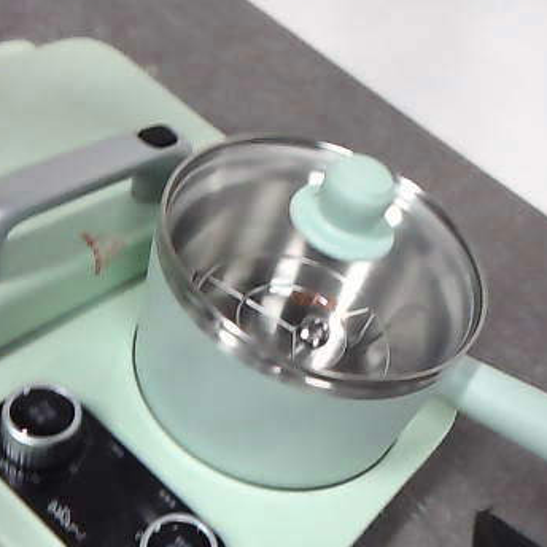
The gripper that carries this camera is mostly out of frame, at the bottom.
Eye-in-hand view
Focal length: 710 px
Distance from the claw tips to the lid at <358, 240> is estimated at 206 millimeters.
